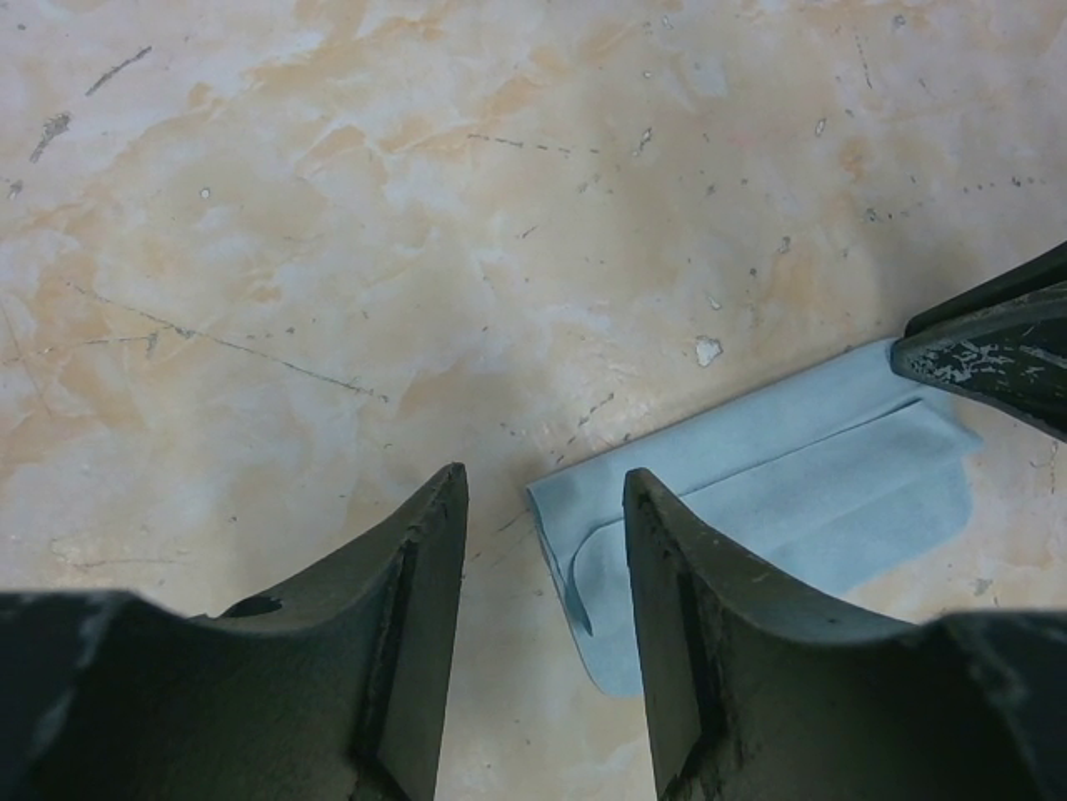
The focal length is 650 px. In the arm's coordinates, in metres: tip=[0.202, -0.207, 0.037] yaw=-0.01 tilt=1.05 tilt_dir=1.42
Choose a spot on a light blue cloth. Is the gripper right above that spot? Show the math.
Light blue cloth: pixel (831, 468)
Going straight down, the gripper lands at: (527, 488)
Gap right in the image ~ 0.093 m
Gap up in the image ~ 0.006 m
Image right, in the arm's axes = (cos(yaw), sin(yaw)) = (cos(-0.01), sin(-0.01)) = (1.000, -0.010)
Image up, in the arm's axes = (-sin(yaw), cos(yaw)) = (0.010, 1.000)
Move = gap right * image right + gap up * image up = 0.093 * (1.000, -0.010) + 0.006 * (0.010, 1.000) = (0.093, 0.005) m
Goal = tip + move = (0.202, -0.207) + (0.093, 0.005) = (0.295, -0.202) m
Length of the move = sqrt(0.093**2 + 0.005**2) = 0.093 m
Lined up (within 0.02 m)? 0.093 >= 0.02, so no
